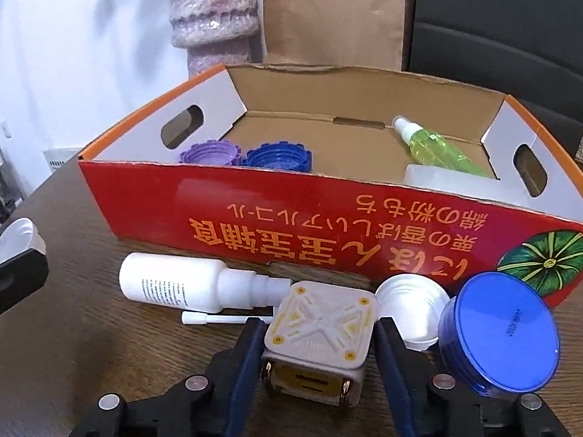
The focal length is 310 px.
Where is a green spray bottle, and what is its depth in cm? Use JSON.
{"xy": [439, 151], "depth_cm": 22.9}
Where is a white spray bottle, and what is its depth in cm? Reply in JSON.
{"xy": [196, 288], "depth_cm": 13.9}
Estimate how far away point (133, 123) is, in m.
0.190
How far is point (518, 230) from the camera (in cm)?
11.9
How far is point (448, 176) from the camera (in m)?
0.173
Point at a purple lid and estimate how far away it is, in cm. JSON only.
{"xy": [210, 154], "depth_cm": 23.5}
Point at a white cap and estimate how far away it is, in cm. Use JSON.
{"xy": [412, 307], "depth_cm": 14.1}
